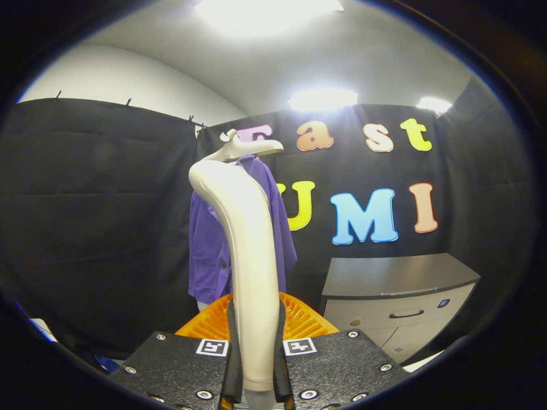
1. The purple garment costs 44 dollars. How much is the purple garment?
The purple garment costs 44 dollars.
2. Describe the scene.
A gripper holds a long, curved cream-colored object in front of a purple garment. Behind it are black curtains with large colorful letters, and a cabinet with a dark grey top stands on the right. Bright lights shine from the ceiling.
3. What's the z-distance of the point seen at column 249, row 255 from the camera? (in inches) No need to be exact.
About 4 inches
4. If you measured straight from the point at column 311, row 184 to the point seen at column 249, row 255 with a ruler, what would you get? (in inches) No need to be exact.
About 38 inches
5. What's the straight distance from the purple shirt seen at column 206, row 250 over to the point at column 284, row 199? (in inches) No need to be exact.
About 23 inches
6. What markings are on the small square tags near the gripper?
Black-and-white marker patterns
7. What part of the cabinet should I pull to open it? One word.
Handle
